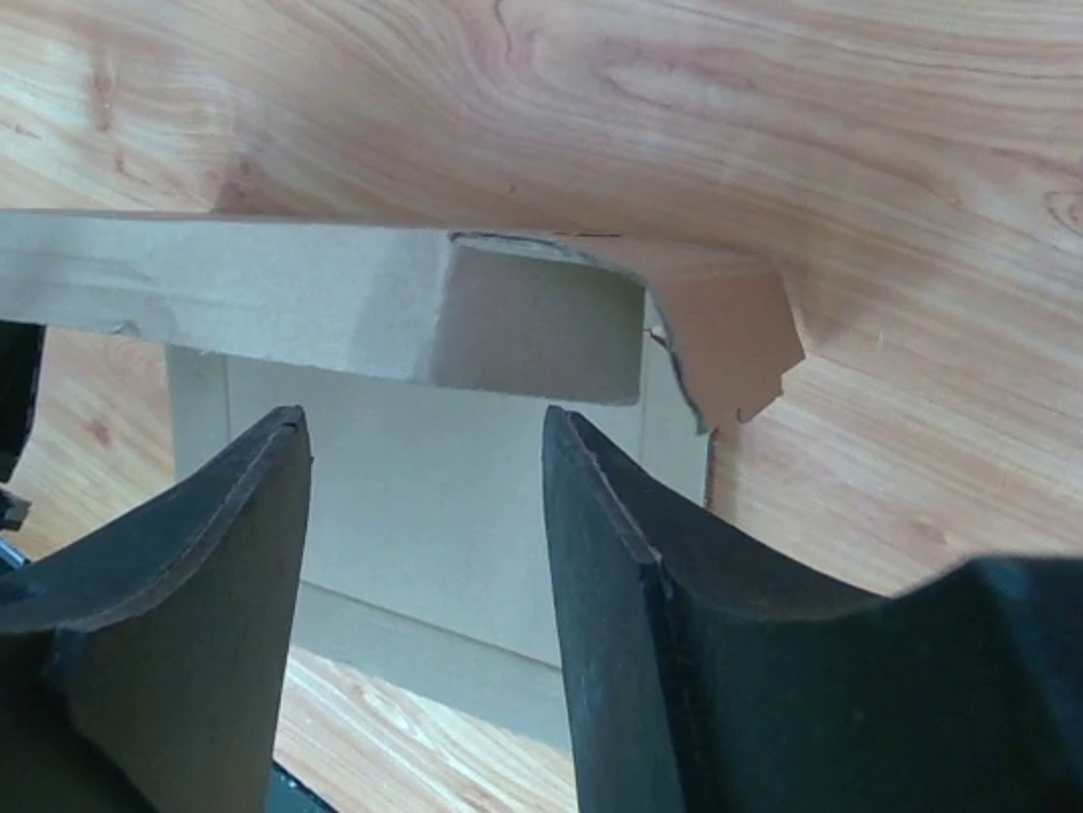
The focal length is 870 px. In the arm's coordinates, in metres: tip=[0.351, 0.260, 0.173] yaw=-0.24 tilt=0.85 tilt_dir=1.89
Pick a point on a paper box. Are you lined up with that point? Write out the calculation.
Paper box: at (423, 332)
Where the gripper would land, going straight down: (459, 394)
Gap right in the picture ≈ -0.007 m
Gap up in the picture ≈ 0.012 m
Picture right, in the arm's axes = (cos(yaw), sin(yaw)) = (cos(-0.24), sin(-0.24)) = (0.971, -0.238)
Picture up, in the arm's axes = (-sin(yaw), cos(yaw)) = (0.238, 0.971)
Move = gap right × picture right + gap up × picture up = -0.007 × (0.971, -0.238) + 0.012 × (0.238, 0.971) = (-0.004, 0.013) m
Goal = tip + move = (0.351, 0.260) + (-0.004, 0.013) = (0.347, 0.273) m
Distance to move = √((-0.004)² + 0.013²) = 0.014 m
Lined up (within 0.02 m)? 0.014 < 0.02, so yes
